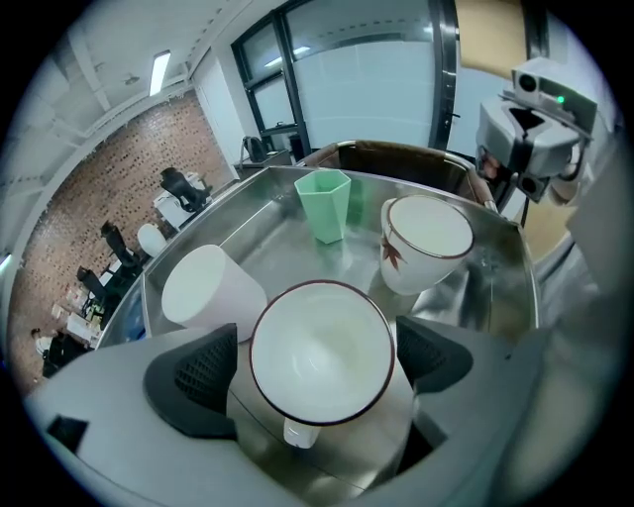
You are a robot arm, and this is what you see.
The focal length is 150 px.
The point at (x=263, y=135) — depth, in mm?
2129mm.
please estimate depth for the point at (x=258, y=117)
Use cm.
191.6cm.
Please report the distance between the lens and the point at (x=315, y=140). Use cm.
183.0cm.
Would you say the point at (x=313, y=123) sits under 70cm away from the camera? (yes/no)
No.
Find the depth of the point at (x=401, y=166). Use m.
0.394m.
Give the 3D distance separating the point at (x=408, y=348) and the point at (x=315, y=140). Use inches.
94.4in.
